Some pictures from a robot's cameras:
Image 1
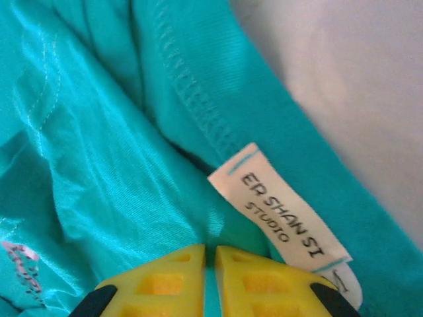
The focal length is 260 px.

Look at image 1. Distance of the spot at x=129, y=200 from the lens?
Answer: The depth is 9.3 centimeters.
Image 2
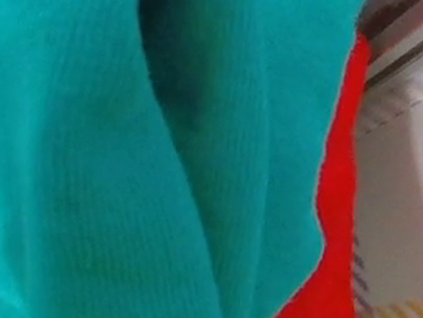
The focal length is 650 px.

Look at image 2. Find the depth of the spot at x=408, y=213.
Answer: That's 32.3 centimeters.
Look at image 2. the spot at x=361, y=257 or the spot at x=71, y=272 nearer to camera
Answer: the spot at x=71, y=272
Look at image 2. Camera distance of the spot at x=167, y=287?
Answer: About 6.3 centimeters.
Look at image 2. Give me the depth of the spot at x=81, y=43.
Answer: Maybe 6.3 centimeters.
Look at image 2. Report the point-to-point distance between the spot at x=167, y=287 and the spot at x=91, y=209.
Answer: About 1.1 centimeters.
